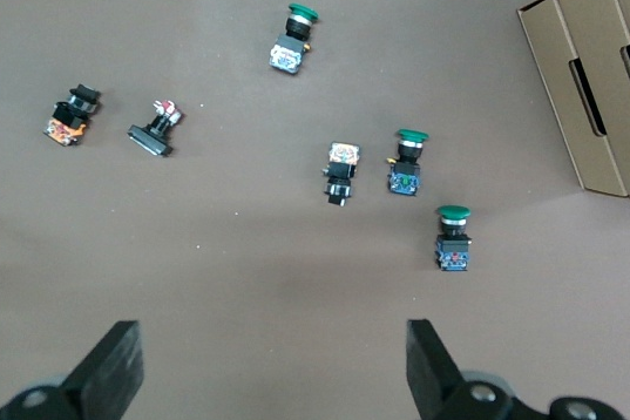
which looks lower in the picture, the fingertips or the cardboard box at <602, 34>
The fingertips

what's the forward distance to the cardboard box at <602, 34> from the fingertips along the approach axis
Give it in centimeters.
27.5 cm

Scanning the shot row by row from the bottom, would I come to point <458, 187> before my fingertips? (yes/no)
No

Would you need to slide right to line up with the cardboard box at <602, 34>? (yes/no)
Yes

